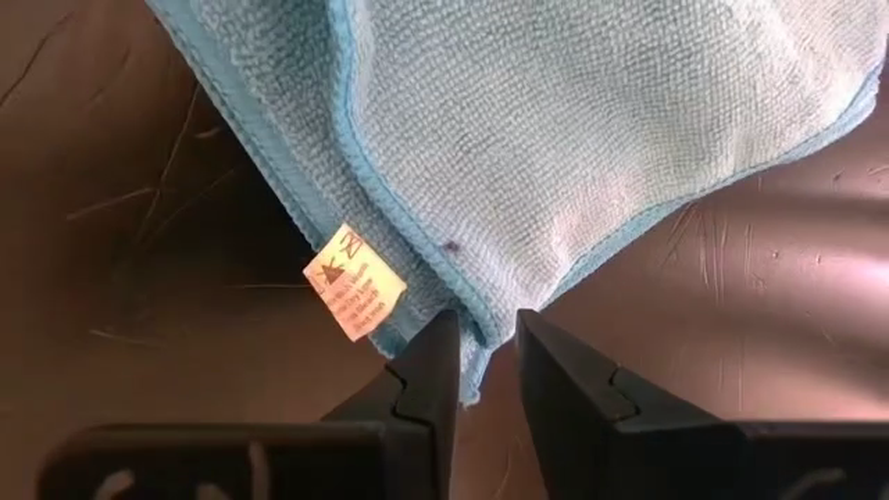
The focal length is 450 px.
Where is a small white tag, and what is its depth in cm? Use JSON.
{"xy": [353, 282], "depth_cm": 10.2}
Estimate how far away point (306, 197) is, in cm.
9.7
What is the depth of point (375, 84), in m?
0.10
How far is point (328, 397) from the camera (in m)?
0.13
